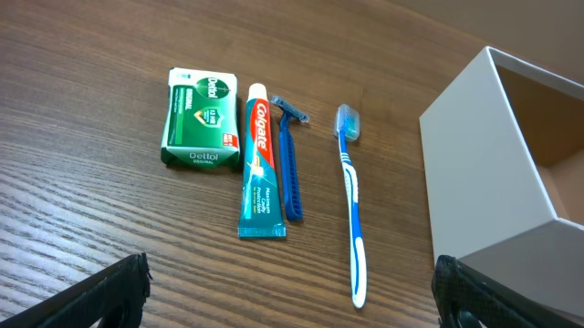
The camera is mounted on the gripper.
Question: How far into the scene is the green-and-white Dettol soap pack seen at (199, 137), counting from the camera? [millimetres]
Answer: 216

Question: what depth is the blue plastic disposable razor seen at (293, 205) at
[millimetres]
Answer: 229

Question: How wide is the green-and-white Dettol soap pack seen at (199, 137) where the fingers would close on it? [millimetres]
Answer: 52

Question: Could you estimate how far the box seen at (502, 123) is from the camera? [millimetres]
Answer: 216

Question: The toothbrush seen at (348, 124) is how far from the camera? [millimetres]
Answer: 293

